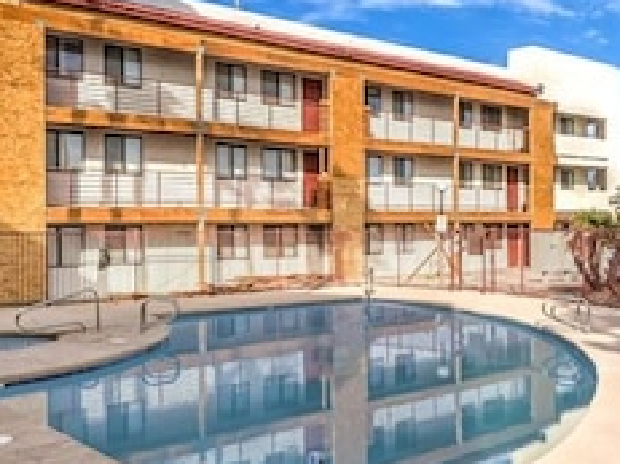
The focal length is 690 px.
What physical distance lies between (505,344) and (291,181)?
1295 cm

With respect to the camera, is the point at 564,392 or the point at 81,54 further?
the point at 81,54

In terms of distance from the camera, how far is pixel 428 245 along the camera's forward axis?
1198 inches

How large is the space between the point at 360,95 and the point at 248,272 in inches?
324

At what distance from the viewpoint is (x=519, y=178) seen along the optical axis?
34225 millimetres

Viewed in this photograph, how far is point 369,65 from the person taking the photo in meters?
27.2

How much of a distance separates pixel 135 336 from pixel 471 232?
2089 centimetres

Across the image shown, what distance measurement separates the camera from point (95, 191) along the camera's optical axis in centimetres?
2101

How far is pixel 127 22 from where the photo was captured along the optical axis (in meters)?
21.3

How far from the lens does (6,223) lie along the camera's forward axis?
19.0 meters

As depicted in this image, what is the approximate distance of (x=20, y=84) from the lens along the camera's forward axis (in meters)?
19.1

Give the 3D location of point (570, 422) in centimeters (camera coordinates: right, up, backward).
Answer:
(343, -246, -931)

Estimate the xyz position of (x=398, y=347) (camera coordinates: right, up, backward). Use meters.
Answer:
(1.88, -2.37, -14.81)

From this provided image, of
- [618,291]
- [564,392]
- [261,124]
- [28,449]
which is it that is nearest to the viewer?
[28,449]

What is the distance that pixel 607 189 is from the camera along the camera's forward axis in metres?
41.1

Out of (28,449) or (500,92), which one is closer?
(28,449)

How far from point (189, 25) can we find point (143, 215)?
6.41 meters

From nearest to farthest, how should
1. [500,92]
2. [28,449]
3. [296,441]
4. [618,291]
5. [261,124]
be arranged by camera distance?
[28,449], [296,441], [618,291], [261,124], [500,92]

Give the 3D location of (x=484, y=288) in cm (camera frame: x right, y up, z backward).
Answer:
(551, -169, -2199)

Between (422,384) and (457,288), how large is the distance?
1118 cm

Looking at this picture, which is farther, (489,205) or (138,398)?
(489,205)

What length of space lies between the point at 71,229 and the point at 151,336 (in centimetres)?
835

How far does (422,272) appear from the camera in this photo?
2949 centimetres
